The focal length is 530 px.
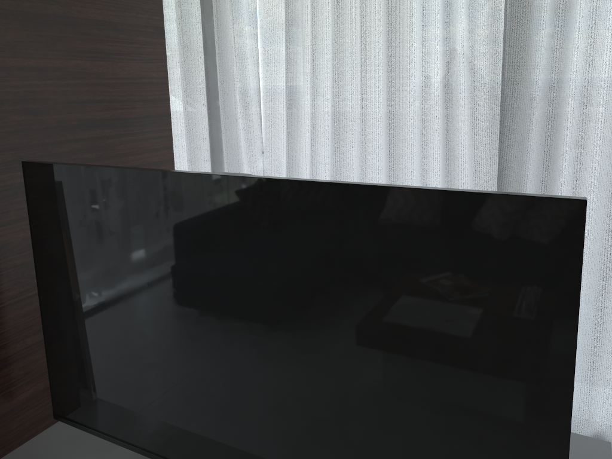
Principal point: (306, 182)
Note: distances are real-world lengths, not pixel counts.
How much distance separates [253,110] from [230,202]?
5.28ft

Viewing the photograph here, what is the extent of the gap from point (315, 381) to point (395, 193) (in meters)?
0.40

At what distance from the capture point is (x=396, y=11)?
213cm

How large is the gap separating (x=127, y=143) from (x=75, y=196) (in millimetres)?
513

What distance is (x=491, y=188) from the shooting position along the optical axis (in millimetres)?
2101

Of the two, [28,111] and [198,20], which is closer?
[28,111]

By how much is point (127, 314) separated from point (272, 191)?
0.52 meters

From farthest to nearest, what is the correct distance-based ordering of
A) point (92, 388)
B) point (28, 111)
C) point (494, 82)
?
point (494, 82)
point (28, 111)
point (92, 388)

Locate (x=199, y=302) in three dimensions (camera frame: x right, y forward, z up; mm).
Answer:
(-222, 1100, -250)

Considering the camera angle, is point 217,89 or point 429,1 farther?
point 217,89

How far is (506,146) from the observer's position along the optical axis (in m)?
2.01

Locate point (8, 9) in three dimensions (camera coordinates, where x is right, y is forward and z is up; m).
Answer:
(-0.76, 1.34, 0.44)

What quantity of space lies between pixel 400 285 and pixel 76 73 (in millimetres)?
1157

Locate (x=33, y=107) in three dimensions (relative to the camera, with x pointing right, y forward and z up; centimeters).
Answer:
(-73, 142, 20)

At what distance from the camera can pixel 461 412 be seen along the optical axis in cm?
87

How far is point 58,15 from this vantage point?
1470 millimetres

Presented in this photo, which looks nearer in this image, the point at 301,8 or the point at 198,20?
the point at 301,8

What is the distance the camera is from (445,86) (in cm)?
207

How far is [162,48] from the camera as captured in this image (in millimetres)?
1832

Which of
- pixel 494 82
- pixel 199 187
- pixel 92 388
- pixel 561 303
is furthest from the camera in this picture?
pixel 494 82

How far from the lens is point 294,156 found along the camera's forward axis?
8.10ft

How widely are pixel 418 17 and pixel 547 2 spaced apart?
1.57ft

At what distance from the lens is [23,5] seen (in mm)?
1376
